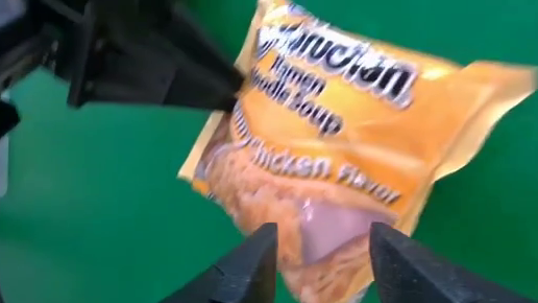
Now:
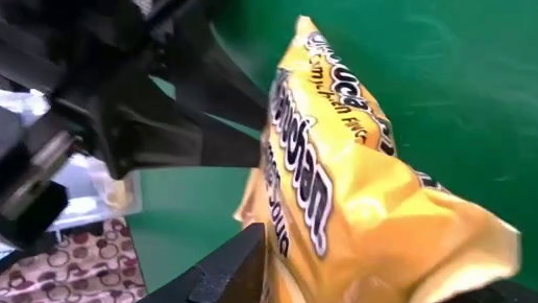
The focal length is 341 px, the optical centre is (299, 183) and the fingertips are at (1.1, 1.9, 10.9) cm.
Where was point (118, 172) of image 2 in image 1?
[77, 101]
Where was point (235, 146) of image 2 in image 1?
[202, 88]
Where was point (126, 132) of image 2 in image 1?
[105, 50]
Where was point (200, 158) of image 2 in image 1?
[165, 96]
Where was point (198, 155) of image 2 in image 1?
[165, 92]
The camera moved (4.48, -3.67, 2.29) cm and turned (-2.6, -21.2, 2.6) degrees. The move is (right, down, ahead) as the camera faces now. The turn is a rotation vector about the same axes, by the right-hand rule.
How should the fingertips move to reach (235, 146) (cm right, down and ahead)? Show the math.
Same point in image 1: (202, 88)
Lens distortion: small
Corrected for the turn = (202, 88) rotated by (2.6, 21.2, -2.6) degrees = (326, 76)
Disparity in x = 326 - 235 = 91 px
Pixels from centre = 326 - 299 = 27 px
Depth = (focal length · move right - pixels from centre · move ahead) / disparity = (341 · 4.48 - 27 · 2.29) / 91 = (1527.68 - 61.83) / 91 = 1465.85 / 91 = 16.1 cm
Right of the camera = (x - centre x) · depth / focal length = (235 - 299) · 16.1 / 341 = -3.0 cm
Down from the camera = (y - centre y) · depth / focal length = (146 - 183) · 16.1 / 341 = -1.7 cm
Offset = (right, down, depth) - fingertips = (-3.0, -1.7, 16.1) - (1.1, 1.9, 10.9) = (-4.1, -3.6, 5.2) cm
Is that point where the fingertips would close? no
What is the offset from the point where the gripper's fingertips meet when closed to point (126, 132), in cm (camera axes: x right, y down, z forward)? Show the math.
Same point in image 1: (105, 50)
Lens distortion: small
Corrected for the turn = (105, 50) rotated by (2.6, 21.2, -2.6) degrees = (241, 55)
Disparity in x = 241 - 126 = 115 px
Pixels from centre = 241 - 299 = -58 px
Depth = (focal length · move right - pixels from centre · move ahead) / disparity = (341 · 4.48 - (-58) · 2.29) / 115 = (1527.68 - (-132.82)) / 115 = 1660.5 / 115 = 14.4 cm
Right of the camera = (x - centre x) · depth / focal length = (126 - 299) · 14.4 / 341 = -7.3 cm
Down from the camera = (y - centre y) · depth / focal length = (132 - 183) · 14.4 / 341 = -2.2 cm
Offset = (right, down, depth) - fingertips = (-7.3, -2.2, 14.4) - (1.1, 1.9, 10.9) = (-8.4, -4.1, 3.5) cm
Is that point where the fingertips would close? no
